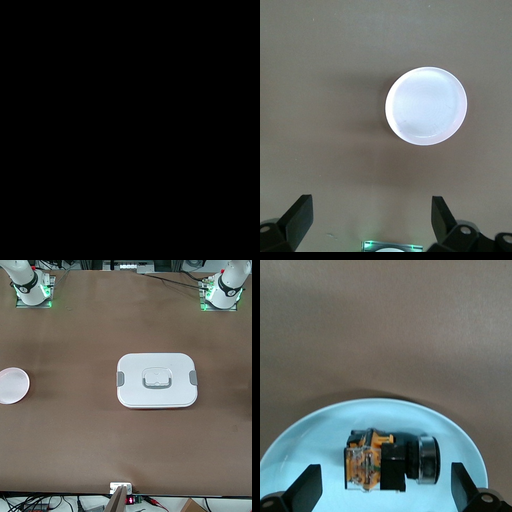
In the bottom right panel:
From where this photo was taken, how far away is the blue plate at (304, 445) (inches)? 6.9 in
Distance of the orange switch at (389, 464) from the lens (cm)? 15.1 cm
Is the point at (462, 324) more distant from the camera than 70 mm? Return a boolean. True
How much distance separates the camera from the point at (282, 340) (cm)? 15.6 cm
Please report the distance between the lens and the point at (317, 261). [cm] 14.2 cm
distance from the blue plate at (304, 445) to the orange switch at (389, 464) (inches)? 2.8 in
